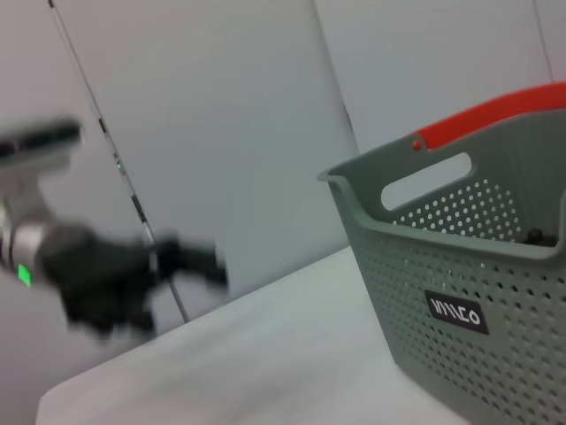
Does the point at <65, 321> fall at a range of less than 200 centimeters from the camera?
yes
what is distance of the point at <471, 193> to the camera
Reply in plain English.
The camera is separated from the point at <471, 193> by 55.5 centimeters.
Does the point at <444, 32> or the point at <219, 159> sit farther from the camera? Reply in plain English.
Comparing the point at <219, 159> and the point at <444, 32>, the more distant object is the point at <219, 159>.
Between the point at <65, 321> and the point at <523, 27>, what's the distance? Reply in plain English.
The point at <65, 321> and the point at <523, 27> are 70.9 centimeters apart.
